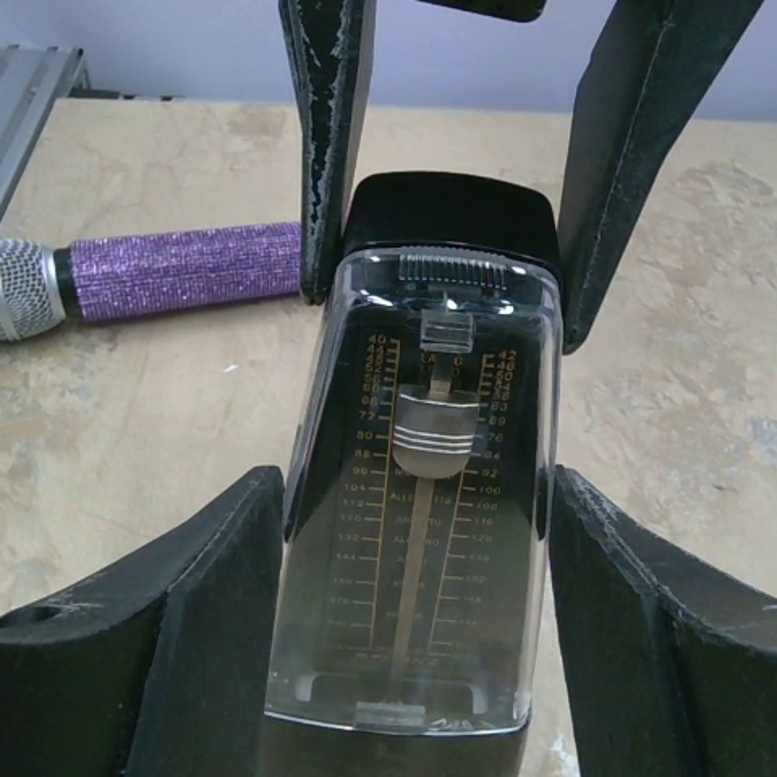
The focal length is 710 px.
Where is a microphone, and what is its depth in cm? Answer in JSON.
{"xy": [16, 284], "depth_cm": 33.0}
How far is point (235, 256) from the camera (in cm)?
36.7
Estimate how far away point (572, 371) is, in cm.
38.5
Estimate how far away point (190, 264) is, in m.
0.360
